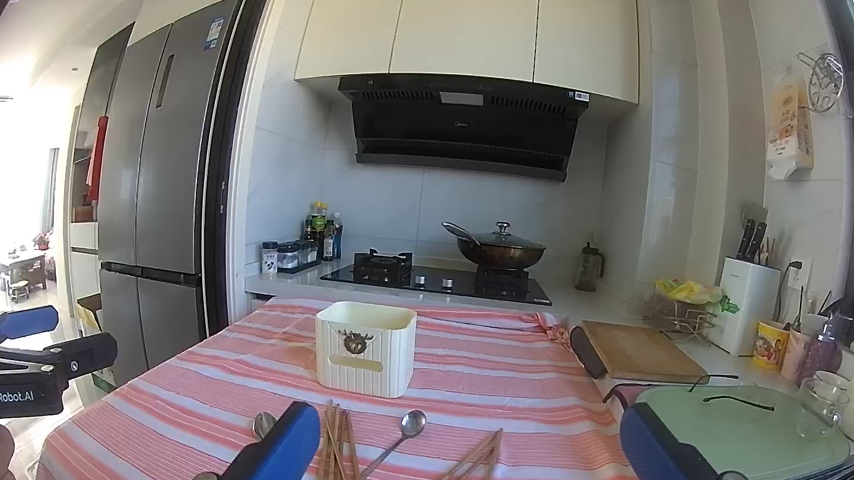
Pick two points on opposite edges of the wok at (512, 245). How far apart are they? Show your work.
Real size: about 30.0 cm
Edges: (456, 240), (545, 249)
Apparent size = sqrt((545 - 456)^2 + (249 - 240)^2) = 89 px
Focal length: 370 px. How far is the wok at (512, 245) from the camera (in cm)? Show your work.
Depth = focal length * real size / apparent size = 370 * 30.0 / 89 = 124.7 cm
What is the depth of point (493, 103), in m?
1.19
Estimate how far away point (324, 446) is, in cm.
42.2
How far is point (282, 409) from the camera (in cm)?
49.3
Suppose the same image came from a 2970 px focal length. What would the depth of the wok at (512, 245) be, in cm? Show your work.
Depth = focal length * real size / apparent size = 2970 * 30.0 / 89 = 1001.1 cm
